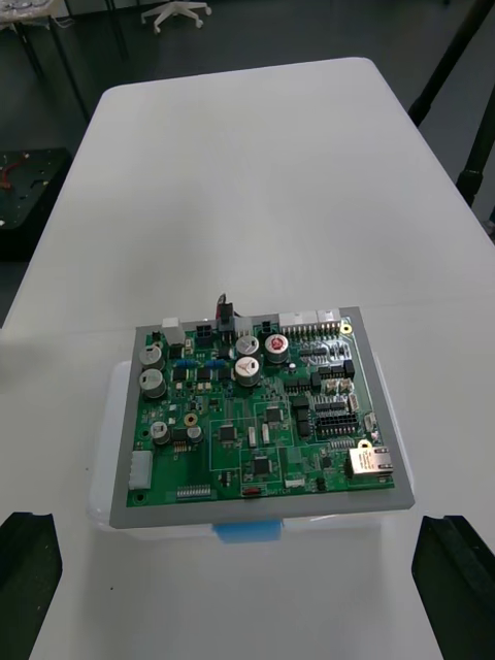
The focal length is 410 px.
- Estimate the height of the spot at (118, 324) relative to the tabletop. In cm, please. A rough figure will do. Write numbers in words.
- Zero centimetres.
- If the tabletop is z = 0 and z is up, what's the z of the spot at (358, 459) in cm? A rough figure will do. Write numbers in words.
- Fifteen centimetres.
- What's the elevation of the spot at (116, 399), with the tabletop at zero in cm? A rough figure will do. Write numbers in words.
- Eleven centimetres.
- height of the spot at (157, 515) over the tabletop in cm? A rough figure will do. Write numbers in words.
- Fourteen centimetres.
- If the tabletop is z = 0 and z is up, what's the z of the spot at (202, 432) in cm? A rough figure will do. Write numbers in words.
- Fifteen centimetres.
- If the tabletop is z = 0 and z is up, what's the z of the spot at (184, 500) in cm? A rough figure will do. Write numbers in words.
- Fourteen centimetres.
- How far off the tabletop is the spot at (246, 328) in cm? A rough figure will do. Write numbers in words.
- Fifteen centimetres.
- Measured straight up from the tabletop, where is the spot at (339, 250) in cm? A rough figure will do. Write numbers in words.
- Zero centimetres.
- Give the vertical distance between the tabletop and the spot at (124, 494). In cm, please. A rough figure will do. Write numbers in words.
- Fourteen centimetres.
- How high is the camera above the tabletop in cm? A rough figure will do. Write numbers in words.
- Forty-one centimetres.
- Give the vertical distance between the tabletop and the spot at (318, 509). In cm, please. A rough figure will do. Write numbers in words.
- Fourteen centimetres.
